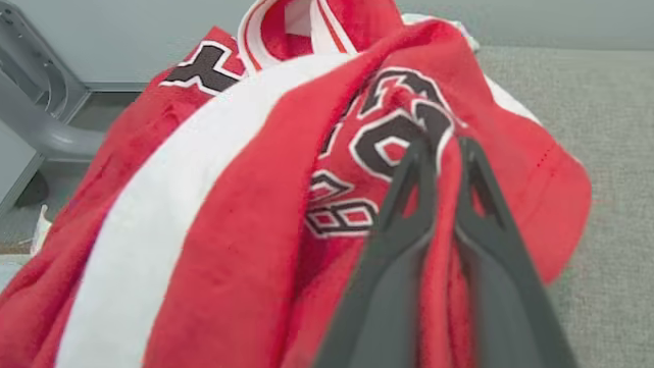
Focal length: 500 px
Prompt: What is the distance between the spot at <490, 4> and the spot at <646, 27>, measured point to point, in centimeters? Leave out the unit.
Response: 18.8

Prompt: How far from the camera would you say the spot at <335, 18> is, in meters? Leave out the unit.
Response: 0.267

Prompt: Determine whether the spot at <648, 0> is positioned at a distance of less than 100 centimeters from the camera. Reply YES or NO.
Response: YES

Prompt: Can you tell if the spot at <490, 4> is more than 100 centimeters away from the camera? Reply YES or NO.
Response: NO

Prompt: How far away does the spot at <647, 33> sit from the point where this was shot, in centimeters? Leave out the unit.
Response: 51.3

